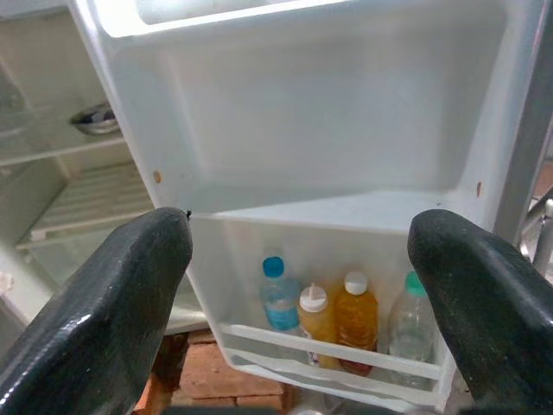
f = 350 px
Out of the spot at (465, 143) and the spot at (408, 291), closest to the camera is the spot at (465, 143).
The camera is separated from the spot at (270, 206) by 16.9 inches.
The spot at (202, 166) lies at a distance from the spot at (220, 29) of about 7.9 inches.
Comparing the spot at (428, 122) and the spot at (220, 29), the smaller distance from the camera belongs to the spot at (220, 29).
